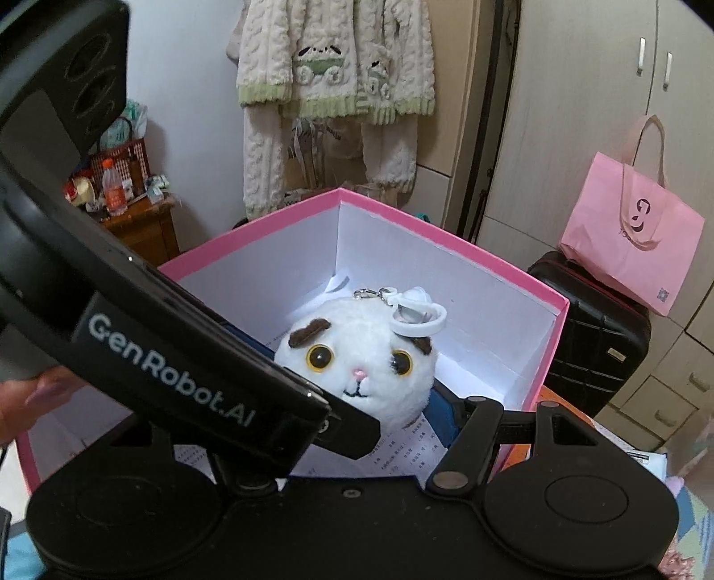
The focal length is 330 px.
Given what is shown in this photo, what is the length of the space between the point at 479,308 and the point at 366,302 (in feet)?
0.444

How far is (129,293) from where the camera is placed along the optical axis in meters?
0.045

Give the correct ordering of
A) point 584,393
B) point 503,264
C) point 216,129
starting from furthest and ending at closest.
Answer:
1. point 216,129
2. point 584,393
3. point 503,264

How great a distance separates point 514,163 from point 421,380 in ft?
2.765

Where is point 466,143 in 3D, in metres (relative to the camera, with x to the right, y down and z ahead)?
(0.368, -0.533, 0.927)

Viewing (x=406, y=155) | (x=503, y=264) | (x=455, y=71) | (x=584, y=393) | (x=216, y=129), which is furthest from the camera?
(x=216, y=129)

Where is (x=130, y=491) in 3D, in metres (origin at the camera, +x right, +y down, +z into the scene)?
(-0.041, 0.034, 0.045)

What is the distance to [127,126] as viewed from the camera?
805mm

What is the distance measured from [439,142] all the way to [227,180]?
91.3cm

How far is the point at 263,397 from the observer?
61 mm

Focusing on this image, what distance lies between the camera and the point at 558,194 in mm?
695

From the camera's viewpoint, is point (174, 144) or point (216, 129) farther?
point (216, 129)

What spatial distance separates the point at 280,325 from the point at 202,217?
1.276 m

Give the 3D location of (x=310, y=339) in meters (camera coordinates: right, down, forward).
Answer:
(-0.015, 0.011, 0.126)

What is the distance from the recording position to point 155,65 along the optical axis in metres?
0.802

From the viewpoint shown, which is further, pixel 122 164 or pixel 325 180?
pixel 325 180

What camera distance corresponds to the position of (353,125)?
106.2cm

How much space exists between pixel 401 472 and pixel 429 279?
14.5 cm

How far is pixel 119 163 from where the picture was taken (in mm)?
780

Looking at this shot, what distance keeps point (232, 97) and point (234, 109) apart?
55 millimetres

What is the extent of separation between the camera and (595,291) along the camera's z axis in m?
0.600

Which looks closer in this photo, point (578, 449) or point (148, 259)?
point (578, 449)

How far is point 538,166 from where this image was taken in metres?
0.695
